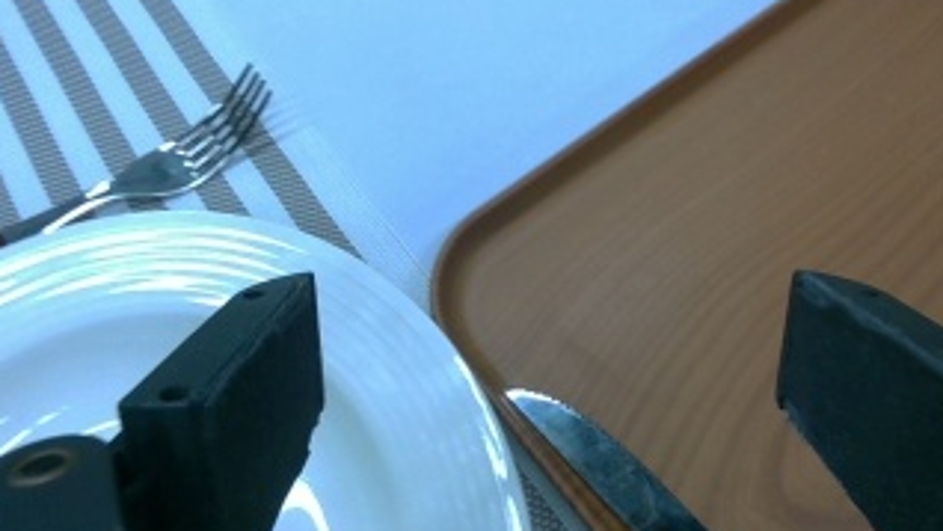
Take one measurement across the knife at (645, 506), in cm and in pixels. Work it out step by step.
Real size ~ 1.4 cm
Opposite edges: (629, 523), (665, 488)
Size in the image = sqrt((665 - 629)**2 + (523 - 488)**2) = 50 px
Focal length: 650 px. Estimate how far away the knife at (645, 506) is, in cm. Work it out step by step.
Distance from the camera = focal length * real size / size in the image = 650 * 1.4 / 50 = 18.2 cm
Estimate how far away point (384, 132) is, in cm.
24.4
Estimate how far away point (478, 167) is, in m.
0.235
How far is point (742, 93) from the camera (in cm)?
24.0
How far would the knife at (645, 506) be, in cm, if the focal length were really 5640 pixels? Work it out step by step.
Distance from the camera = focal length * real size / size in the image = 5640 * 1.4 / 50 = 157.9 cm
